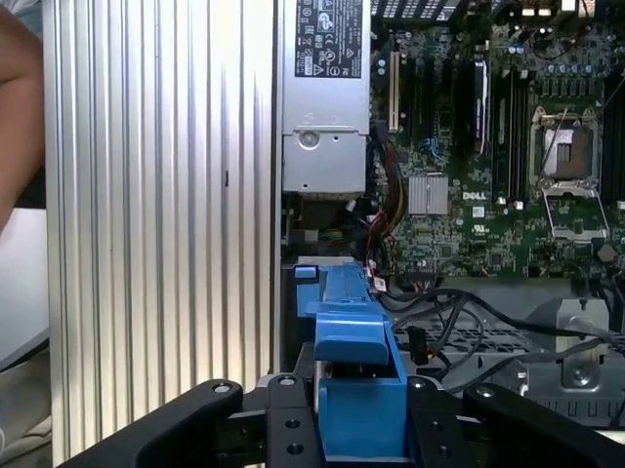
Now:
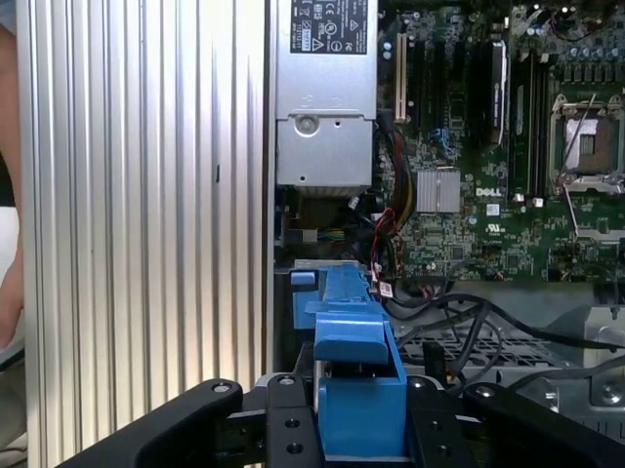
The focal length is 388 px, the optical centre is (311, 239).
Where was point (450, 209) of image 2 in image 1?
[439, 211]
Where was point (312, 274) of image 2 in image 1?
[314, 269]
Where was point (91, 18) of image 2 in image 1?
[111, 36]
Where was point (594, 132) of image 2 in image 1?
[570, 141]
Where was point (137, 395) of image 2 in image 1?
[152, 383]
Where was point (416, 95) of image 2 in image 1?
[408, 107]
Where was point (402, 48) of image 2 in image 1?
[395, 65]
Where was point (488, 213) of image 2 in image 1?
[474, 214]
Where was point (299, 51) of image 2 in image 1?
[302, 75]
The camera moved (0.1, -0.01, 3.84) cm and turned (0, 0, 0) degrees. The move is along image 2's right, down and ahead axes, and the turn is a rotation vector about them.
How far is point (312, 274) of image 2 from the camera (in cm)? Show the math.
Same point in image 1: (314, 269)
Lens distortion: small
Corrected for the turn = (314, 269) rotated by (0, 0, 0) degrees = (314, 269)
Shift in y = 269 - 274 = -5 px, too small to triangulate
Depth by eye ~ 26.5 cm
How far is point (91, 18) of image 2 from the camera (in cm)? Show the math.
Same point in image 1: (111, 36)
Lens distortion: small
Corrected for the turn = (111, 36) rotated by (0, 0, 0) degrees = (111, 36)
Shift in x = 111 - 91 = 20 px
Pixels from centre = 111 - 311 = -200 px
Depth = (focal length * move right - pixels from centre * move ahead) / shift = (388 * 0.1 - (-200) * 3.84) / 20 = (38.8 - (-768)) / 20 = 806.8 / 20 = 40.3 cm
